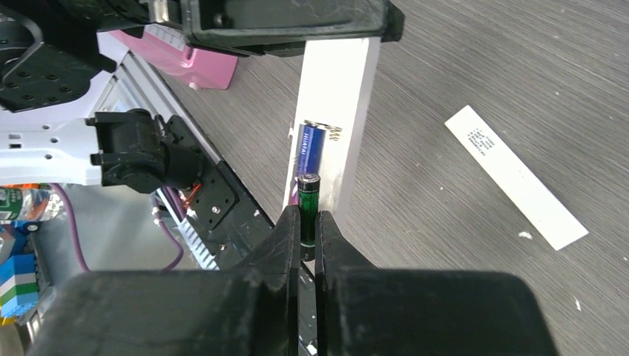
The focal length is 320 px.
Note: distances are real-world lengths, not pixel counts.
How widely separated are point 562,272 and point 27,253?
0.891 meters

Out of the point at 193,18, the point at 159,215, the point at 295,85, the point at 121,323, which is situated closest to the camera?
the point at 121,323

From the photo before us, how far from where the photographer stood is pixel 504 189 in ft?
0.972

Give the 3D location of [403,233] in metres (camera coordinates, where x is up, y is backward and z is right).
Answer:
(-0.058, -0.336, 0.091)

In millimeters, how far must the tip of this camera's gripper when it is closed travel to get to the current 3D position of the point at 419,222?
213

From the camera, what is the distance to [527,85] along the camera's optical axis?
29.9cm

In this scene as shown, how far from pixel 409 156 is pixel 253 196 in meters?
0.211

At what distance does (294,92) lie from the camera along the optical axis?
0.422 meters

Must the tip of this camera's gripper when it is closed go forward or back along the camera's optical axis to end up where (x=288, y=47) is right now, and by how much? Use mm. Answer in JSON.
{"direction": "forward", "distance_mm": 21}

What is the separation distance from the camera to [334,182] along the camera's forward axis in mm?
152

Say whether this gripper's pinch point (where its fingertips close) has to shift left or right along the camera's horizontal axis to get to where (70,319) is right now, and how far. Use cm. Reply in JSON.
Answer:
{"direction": "left", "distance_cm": 2.1}

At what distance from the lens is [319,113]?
0.485 feet

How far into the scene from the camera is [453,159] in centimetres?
32.2

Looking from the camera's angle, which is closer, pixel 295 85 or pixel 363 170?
pixel 363 170

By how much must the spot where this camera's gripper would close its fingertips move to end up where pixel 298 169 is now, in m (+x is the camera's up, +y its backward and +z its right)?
(0.021, -0.006, -0.006)

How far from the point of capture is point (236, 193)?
1.447 feet

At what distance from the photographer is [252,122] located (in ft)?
1.476

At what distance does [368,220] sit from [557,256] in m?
0.172

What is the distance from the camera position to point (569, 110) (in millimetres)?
282

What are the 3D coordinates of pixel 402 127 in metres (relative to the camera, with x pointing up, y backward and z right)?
(0.056, -0.350, 0.094)

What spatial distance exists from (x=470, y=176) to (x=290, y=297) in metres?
0.297

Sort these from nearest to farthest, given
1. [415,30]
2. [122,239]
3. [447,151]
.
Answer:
[447,151], [415,30], [122,239]

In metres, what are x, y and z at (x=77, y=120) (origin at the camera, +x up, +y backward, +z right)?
(0.063, -0.343, -0.259)

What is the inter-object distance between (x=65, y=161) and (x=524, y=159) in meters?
0.452

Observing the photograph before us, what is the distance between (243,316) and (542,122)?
1.113ft

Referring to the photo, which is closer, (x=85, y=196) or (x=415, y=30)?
(x=415, y=30)
